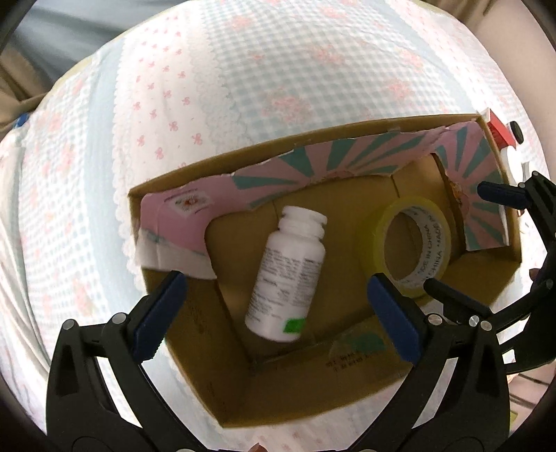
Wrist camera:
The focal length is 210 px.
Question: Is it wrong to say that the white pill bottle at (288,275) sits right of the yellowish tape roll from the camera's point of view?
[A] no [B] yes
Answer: B

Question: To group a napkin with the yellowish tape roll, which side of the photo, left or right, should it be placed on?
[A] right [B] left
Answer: A

